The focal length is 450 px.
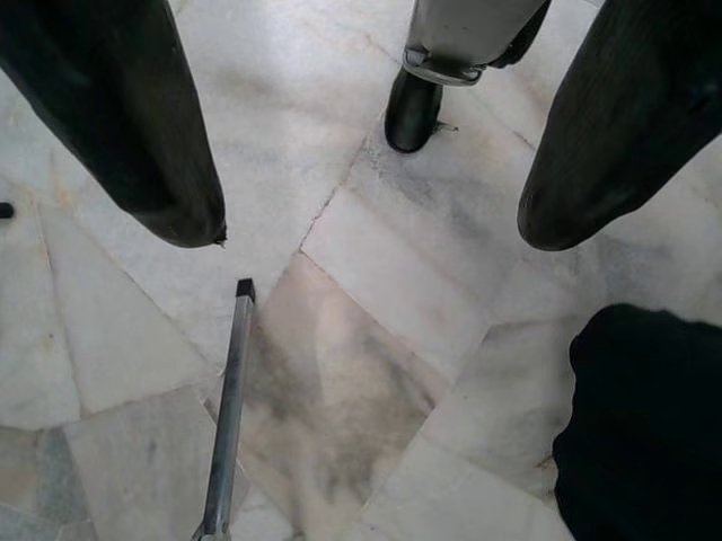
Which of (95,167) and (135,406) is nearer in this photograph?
(95,167)

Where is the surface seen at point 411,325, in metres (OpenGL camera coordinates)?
(0.072, -0.069, -0.653)

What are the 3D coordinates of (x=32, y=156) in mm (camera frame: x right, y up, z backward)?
(-466, 172, -639)

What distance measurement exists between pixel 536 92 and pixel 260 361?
538 millimetres

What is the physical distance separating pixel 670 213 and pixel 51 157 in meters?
0.870

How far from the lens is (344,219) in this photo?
2.086ft

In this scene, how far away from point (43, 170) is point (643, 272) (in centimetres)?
86.1

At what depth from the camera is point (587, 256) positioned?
63.0 cm

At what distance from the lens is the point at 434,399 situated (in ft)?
2.185

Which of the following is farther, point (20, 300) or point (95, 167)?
point (20, 300)

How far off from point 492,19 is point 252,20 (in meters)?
0.446

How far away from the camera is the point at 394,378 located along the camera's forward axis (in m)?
0.664

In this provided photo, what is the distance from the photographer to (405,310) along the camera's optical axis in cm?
65.0

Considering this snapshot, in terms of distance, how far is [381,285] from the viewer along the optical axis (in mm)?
647

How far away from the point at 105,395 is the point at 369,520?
44.8 centimetres

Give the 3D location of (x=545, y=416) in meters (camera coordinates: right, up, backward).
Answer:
(0.273, -0.206, -0.666)

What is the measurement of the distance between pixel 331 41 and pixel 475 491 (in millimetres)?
684

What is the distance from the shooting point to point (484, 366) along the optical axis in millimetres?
657

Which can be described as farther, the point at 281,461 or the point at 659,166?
the point at 281,461

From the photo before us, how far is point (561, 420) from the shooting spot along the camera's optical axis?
2.185ft

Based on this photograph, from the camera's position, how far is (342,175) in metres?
0.627
